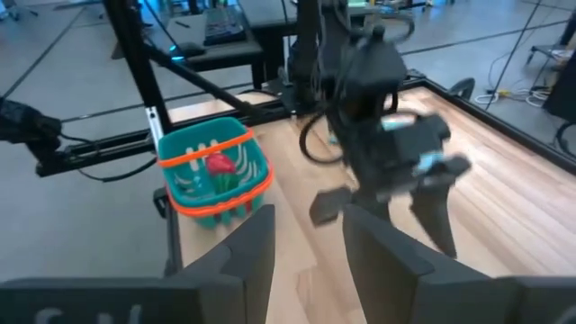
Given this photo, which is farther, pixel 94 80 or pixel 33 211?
pixel 94 80

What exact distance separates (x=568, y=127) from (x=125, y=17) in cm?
273.6

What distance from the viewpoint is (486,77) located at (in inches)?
106.06

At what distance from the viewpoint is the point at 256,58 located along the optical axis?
39.62 inches

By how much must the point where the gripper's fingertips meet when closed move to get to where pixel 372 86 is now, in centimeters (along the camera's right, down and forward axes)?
(7.0, -8.9, 16.3)

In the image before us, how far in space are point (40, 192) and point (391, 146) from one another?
7.172 ft

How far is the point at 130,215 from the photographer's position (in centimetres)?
157.4

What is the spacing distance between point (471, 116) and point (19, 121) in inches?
38.42

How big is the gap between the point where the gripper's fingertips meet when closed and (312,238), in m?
0.383

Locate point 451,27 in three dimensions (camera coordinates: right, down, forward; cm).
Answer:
(218.5, -178.5, 381.5)

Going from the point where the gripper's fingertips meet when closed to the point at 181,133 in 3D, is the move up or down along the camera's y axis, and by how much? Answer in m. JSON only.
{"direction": "up", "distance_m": 0.076}

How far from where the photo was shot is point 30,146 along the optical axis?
58.6cm

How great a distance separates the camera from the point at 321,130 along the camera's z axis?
712 mm

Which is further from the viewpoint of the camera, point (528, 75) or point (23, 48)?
point (23, 48)

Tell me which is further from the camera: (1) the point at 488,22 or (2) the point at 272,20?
(1) the point at 488,22

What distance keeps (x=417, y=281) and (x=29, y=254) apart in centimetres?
191.6

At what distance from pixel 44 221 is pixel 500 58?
160.41 inches

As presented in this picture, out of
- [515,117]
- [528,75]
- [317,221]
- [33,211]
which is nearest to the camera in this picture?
[317,221]

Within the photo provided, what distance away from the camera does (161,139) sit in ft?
1.784

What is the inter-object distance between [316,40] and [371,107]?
373mm

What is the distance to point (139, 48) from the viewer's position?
0.545 metres

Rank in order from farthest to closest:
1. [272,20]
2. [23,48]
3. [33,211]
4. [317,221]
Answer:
[23,48] → [33,211] → [272,20] → [317,221]

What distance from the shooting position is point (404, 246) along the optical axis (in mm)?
72

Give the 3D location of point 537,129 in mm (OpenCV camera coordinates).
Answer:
(1823, -243, 2089)

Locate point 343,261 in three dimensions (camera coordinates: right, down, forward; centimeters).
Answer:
(8.7, 15.0, 44.2)

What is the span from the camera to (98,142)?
67.0cm

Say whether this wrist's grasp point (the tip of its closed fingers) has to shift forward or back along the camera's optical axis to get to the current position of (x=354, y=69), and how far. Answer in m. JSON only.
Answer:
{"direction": "forward", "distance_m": 0.169}
